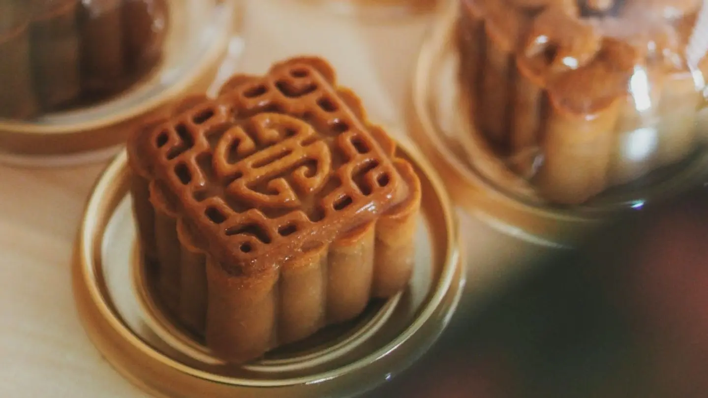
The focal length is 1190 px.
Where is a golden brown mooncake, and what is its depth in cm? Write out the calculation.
Location: (272, 208)
Edge pixels: (158, 278), (391, 140)
Size in pixels = sqrt((391 - 158)^2 + (278 - 140)^2) = 271 px
Real size: about 6.2 cm
Distance from the camera = focal length * real size / size in pixels = 1190 * 6.2 / 271 = 27.2 cm
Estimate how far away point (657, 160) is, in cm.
31.4
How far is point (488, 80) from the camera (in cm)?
31.4
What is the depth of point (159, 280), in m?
0.295
